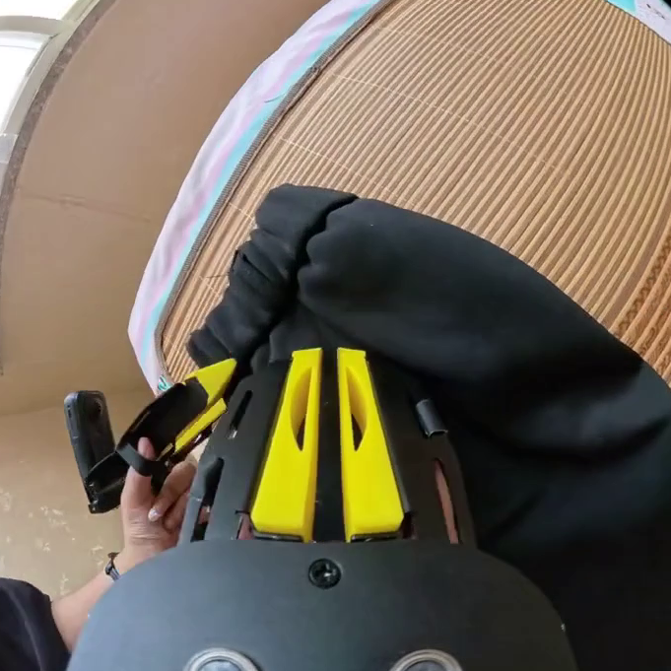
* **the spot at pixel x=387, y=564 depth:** 4.1 centimeters
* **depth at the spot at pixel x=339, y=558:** 4.3 centimeters
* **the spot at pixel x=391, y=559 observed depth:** 4.2 centimeters
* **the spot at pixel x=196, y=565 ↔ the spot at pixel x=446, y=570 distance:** 5.1 centimeters
